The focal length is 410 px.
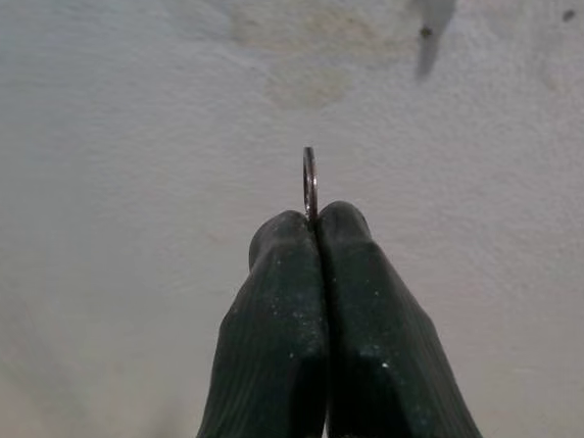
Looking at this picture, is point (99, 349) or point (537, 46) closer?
point (537, 46)

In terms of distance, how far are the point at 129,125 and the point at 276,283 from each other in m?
0.158

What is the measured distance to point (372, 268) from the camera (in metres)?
0.069

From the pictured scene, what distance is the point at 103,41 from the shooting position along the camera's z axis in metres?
0.172

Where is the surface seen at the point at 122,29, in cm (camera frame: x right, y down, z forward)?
(-7.1, -7.9, 16.8)

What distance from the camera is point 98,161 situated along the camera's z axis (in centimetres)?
20.8

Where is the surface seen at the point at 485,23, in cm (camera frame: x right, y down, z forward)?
(7.1, -7.1, 15.0)

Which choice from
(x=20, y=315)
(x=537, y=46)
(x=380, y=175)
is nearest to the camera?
(x=537, y=46)

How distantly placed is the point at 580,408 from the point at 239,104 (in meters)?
0.272

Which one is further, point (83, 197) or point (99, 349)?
point (99, 349)

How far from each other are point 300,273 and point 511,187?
152mm

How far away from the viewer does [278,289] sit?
0.213ft

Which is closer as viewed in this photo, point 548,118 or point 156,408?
point 548,118

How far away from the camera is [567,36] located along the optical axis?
0.147 metres

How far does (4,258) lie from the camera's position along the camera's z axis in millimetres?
261

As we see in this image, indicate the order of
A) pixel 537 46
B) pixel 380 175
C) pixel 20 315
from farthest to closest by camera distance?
pixel 20 315 → pixel 380 175 → pixel 537 46

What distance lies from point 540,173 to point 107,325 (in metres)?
0.273

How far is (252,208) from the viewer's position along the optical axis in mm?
213

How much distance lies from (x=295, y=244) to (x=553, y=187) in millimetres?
155

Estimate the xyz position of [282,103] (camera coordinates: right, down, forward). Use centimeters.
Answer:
(-0.5, -5.1, 18.1)

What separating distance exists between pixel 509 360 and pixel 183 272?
0.199 meters

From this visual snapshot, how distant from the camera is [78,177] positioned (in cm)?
21.6

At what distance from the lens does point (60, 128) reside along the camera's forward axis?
199 millimetres
